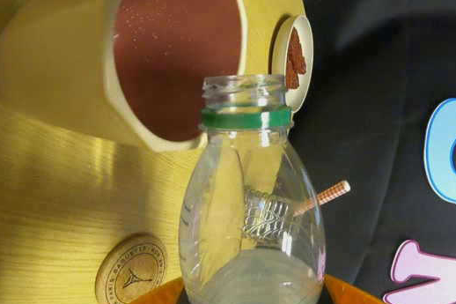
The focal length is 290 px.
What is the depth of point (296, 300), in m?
0.092
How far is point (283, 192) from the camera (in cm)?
9.3
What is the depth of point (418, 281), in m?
0.526
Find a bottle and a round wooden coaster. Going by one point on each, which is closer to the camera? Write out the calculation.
Bottle: pixel (253, 233), depth ≈ 8.9 cm
Round wooden coaster: pixel (131, 271), depth ≈ 21.5 cm
Compare the depths: 8.9 < 21.5
Closer to the camera: bottle
